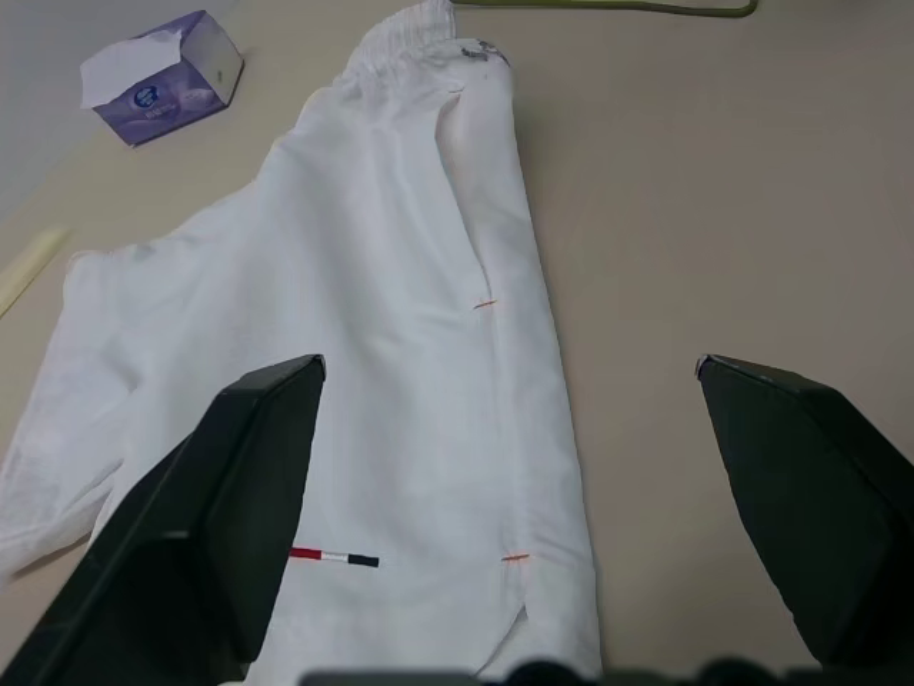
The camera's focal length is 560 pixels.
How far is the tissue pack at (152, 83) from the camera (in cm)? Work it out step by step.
Actual size ~ 14.2 cm
Edges: (92, 108), (236, 49)
Apparent size = sqrt((236 - 92)**2 + (108 - 49)**2) = 156 px
Distance = focal length * actual size / apparent size = 560 * 14.2 / 156 = 51.0 cm
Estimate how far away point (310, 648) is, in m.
0.18
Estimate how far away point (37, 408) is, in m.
0.34
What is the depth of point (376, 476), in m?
0.21
